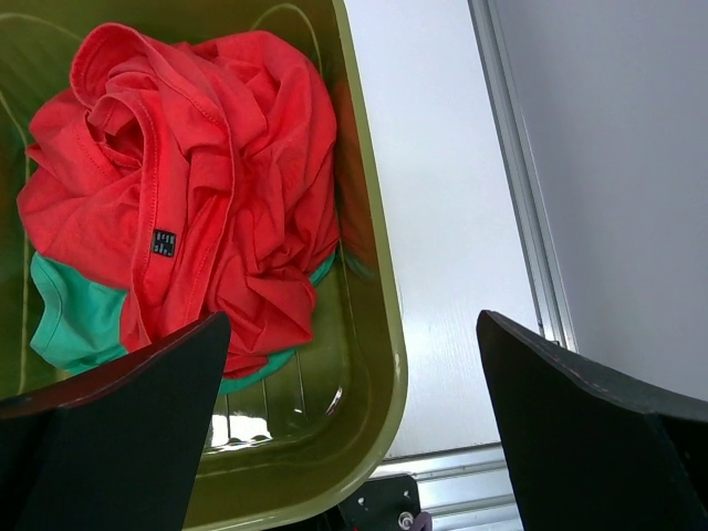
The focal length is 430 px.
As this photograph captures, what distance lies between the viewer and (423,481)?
0.381 m

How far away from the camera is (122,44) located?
301mm

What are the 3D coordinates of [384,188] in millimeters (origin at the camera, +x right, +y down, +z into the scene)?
(31, -87, 454)

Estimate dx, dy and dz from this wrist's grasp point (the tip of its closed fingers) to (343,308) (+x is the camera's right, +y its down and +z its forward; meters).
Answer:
(-0.009, 0.015, 0.234)

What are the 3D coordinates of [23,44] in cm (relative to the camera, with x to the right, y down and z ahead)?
(-25.5, -17.4, 32.9)

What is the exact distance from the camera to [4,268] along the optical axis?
30.9cm

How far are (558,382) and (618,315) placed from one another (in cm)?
38.4

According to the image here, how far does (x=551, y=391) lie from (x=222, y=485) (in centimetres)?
24.4

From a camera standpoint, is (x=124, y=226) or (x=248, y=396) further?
(x=248, y=396)

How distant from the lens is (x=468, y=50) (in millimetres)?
514

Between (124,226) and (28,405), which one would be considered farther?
(124,226)

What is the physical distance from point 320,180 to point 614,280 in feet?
0.988

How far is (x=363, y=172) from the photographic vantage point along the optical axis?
268 millimetres

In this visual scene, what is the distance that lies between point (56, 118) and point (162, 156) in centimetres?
11.0

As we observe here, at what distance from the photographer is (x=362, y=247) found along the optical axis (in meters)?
0.290

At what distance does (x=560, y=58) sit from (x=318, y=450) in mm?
464

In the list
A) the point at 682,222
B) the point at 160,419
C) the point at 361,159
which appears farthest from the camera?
the point at 682,222

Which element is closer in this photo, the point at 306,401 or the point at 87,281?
the point at 87,281

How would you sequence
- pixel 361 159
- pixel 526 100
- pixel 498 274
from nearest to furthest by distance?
pixel 361 159 → pixel 498 274 → pixel 526 100

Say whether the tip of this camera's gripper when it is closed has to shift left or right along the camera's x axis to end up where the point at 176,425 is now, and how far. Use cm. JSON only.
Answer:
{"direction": "left", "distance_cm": 4.3}

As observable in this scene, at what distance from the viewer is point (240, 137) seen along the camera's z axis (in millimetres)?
281

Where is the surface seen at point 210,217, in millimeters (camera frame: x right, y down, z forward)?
(-93, -35, 277)

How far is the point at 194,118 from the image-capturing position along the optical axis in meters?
0.255

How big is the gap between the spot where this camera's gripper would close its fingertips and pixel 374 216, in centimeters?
11.9

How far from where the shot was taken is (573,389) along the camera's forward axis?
8.5 centimetres

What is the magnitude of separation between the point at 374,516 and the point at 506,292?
0.246 metres

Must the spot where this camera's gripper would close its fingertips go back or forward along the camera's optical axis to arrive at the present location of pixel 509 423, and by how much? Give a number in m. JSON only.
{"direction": "back", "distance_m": 0.030}
